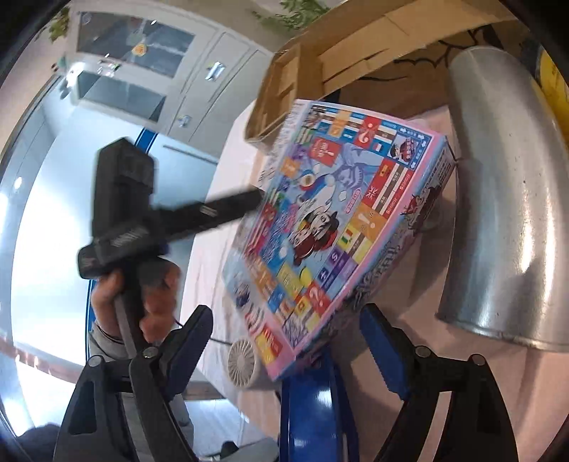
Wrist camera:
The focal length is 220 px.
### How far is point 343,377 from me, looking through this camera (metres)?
0.152 m

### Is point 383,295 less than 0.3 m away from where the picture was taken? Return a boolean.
true

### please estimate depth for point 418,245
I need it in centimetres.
14.2 cm

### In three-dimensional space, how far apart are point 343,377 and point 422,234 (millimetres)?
131 mm

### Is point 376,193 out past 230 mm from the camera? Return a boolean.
false

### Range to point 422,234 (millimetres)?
141 mm

